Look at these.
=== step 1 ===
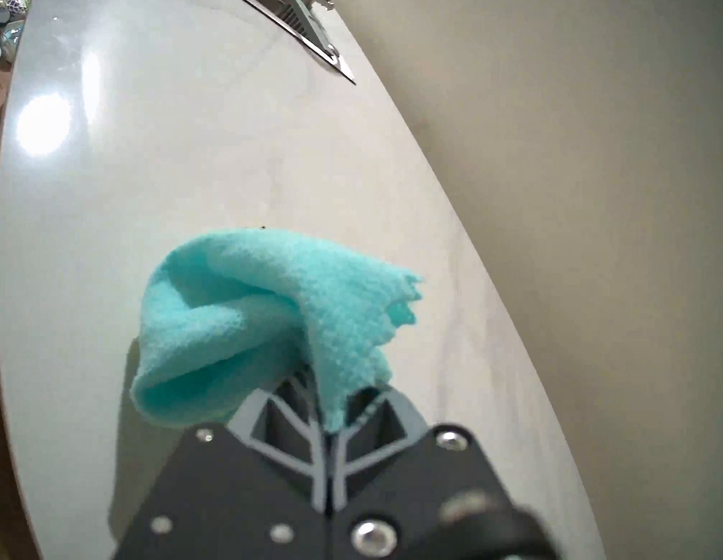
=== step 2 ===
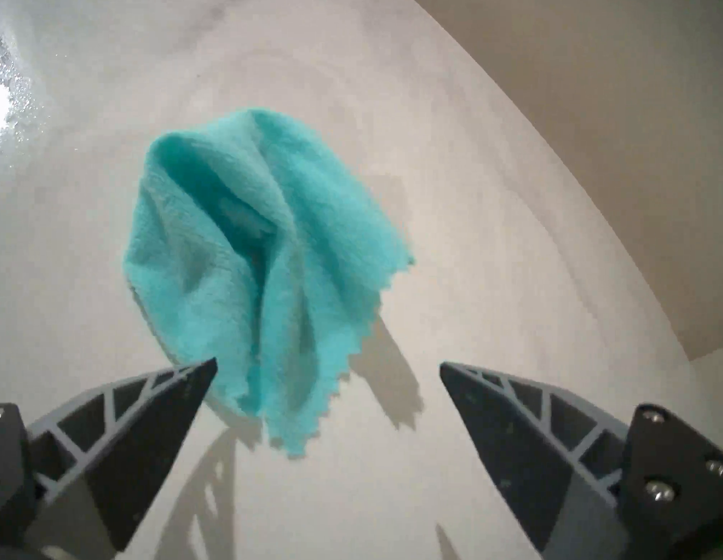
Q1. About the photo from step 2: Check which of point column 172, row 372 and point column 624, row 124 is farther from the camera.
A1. Point column 624, row 124

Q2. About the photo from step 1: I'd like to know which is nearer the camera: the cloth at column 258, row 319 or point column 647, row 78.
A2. The cloth at column 258, row 319

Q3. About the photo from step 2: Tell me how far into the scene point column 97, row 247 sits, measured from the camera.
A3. 0.127 meters

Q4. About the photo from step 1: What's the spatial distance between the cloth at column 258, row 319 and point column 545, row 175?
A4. 0.977 meters

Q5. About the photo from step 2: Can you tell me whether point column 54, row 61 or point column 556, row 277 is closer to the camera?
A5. Point column 54, row 61

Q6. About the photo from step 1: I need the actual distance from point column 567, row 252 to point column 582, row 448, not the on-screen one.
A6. 0.515 meters

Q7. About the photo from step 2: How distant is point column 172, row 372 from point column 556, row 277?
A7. 0.390 meters

